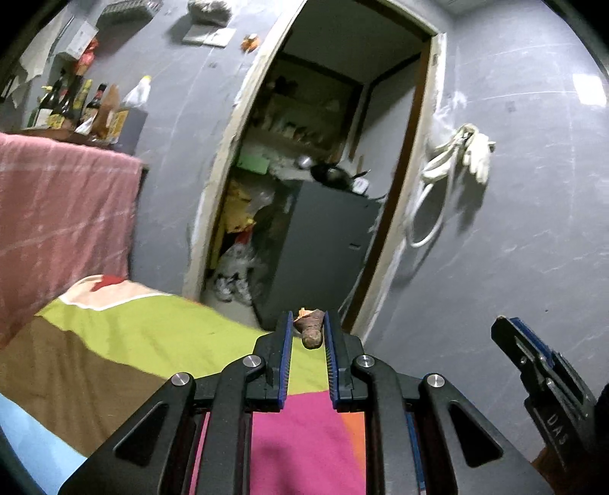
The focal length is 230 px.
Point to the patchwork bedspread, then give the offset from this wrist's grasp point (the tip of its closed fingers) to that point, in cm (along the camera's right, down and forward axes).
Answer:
(125, 342), offset (-23.4, 7.8, 9.1)

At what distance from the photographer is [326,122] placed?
1858 millimetres

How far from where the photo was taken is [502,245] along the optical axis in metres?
0.534

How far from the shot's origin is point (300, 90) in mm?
1719

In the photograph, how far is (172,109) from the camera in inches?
20.85

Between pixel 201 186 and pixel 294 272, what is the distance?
2.210 ft

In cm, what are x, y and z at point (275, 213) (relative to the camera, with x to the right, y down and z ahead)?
(-18.3, -26.4, 139.3)

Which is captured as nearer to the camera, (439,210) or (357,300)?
(439,210)

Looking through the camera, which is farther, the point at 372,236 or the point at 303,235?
the point at 372,236

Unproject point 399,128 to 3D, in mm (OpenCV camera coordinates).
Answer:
(594, -811, 1233)

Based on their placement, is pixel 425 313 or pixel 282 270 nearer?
pixel 425 313

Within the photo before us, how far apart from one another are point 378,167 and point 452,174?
78.0cm

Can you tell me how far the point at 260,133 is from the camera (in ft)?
5.698

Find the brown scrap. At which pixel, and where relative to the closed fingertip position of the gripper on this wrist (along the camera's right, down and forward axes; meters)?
(309, 331), offset (0.002, 0.002, -0.020)

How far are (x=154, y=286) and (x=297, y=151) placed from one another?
164.6 centimetres

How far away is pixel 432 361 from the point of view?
69.1 centimetres

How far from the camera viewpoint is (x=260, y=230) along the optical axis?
1619mm

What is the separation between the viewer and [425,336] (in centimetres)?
76.0

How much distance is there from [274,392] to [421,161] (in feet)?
3.193
